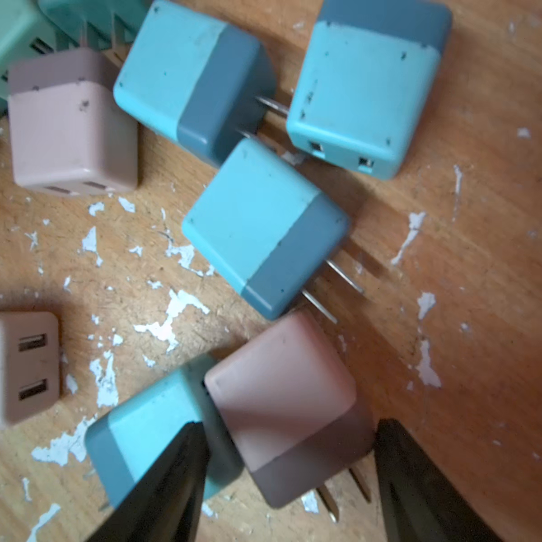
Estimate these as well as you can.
Is the width of the blue box at <262, 224> under 1 inch?

No.

Considering only the image's vertical axis, to reach the blue box at <262, 224>, which way does the blue plug at <196, 76> need to move?

down

